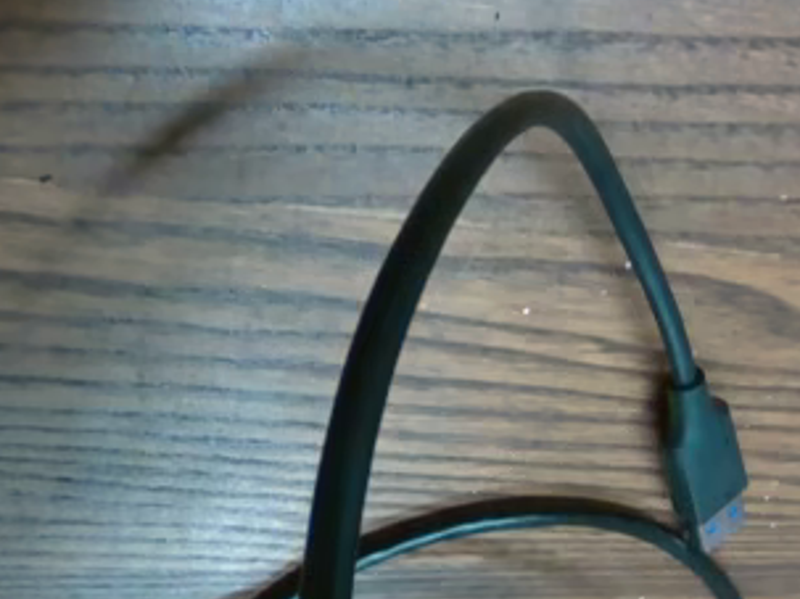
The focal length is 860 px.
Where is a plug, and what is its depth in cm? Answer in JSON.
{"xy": [698, 434], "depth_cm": 16.5}
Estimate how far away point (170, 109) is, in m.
0.120
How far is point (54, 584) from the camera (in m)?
0.160
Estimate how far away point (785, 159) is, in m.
0.143
